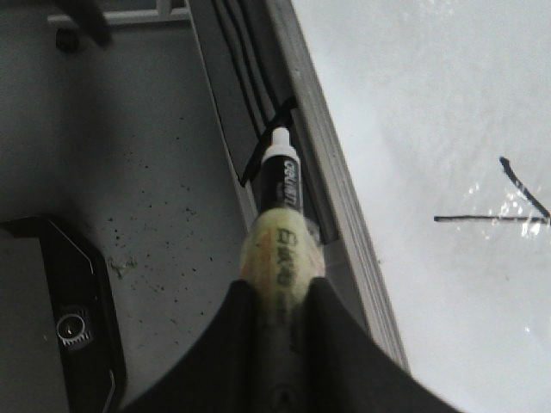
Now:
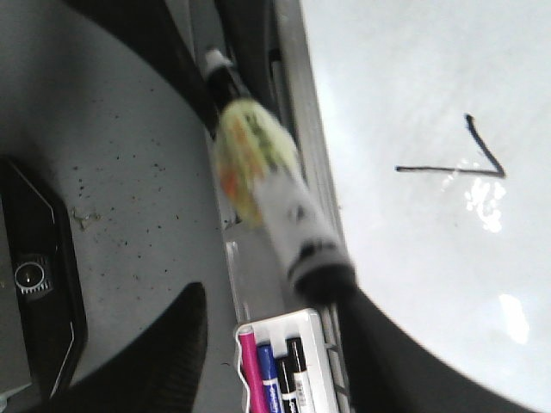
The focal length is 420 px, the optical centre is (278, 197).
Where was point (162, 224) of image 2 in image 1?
[196, 267]
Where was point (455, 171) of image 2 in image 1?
[498, 219]
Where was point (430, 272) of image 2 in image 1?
[481, 329]
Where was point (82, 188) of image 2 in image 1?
[117, 237]
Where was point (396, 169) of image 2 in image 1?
[435, 219]
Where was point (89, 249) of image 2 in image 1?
[127, 298]
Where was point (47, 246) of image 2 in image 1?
[87, 299]
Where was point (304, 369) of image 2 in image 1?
out of view
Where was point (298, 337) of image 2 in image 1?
hidden
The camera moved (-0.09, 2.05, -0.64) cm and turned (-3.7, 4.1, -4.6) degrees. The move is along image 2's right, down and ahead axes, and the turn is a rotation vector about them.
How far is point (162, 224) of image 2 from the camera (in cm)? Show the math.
Match in image 1: (196, 267)
Lens distortion: small
Corrected for the turn = (196, 267) rotated by (3.7, -4.1, 4.6) degrees = (161, 232)
Disparity in y = 232 - 224 = 8 px, too small to triangulate
Estimated depth: about 104.9 cm
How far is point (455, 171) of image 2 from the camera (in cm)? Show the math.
Match in image 1: (498, 219)
Lens distortion: small
Corrected for the turn = (498, 219) rotated by (3.7, -4.1, 4.6) degrees = (459, 207)
Disparity in y = 207 - 171 = 36 px
Pixels from centre = 207 - 197 = 10 px
Depth = (focal length * move down - pixels from centre * move ahead) / disparity = (420 * 2.05 - 10 * (-0.64)) / 36 = (861 - (-6.4)) / 36 = 867.4 / 36 = 24.1 cm
